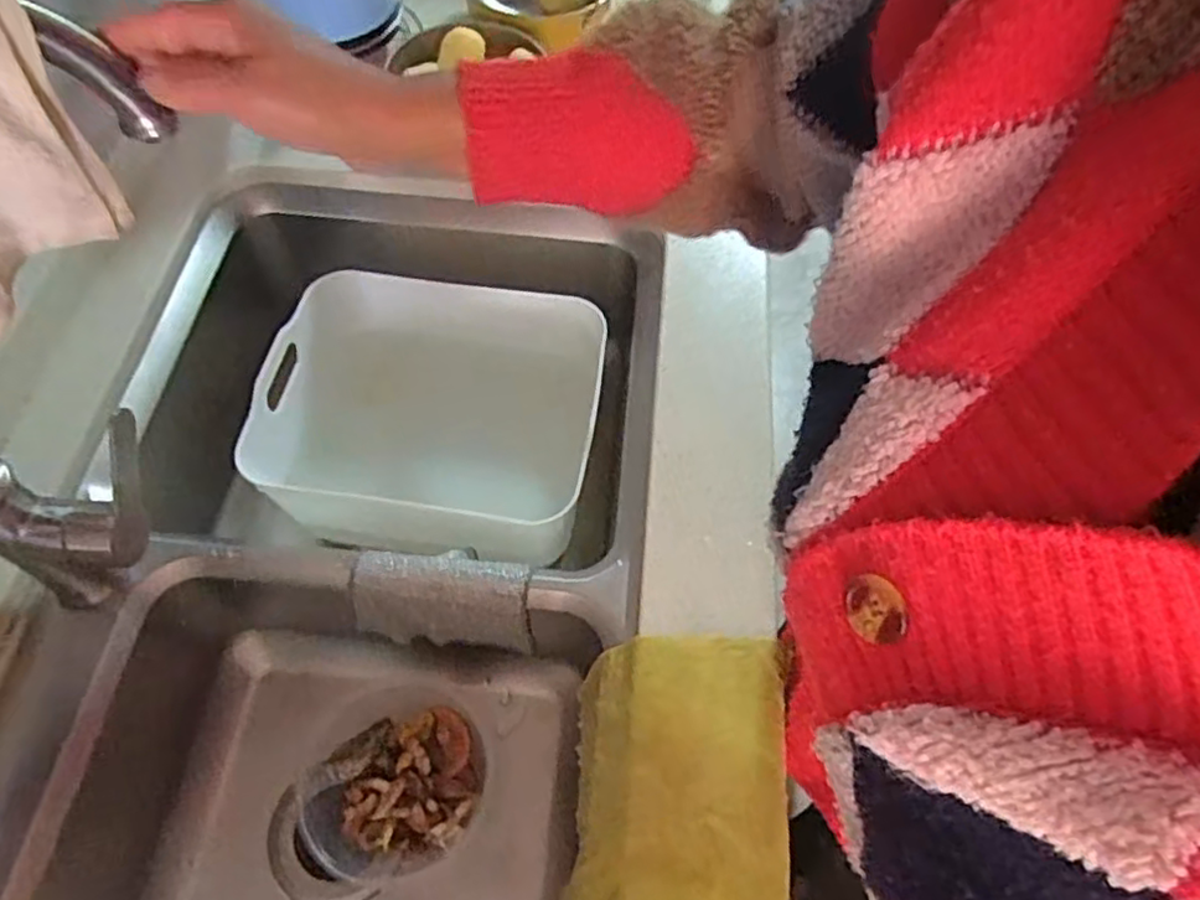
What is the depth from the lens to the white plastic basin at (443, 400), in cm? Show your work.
Edges: (250, 400), (592, 441)
Actual size across the line of sight ≈ 33.3 cm
Apparent size = √((592 − 250)² + (441 − 400)²) = 344 px
Focal length ≈ 760 px
Distance from the camera = focal length × actual size ÷ apparent size = 760 × 33.3 ÷ 344 = 73.6 cm
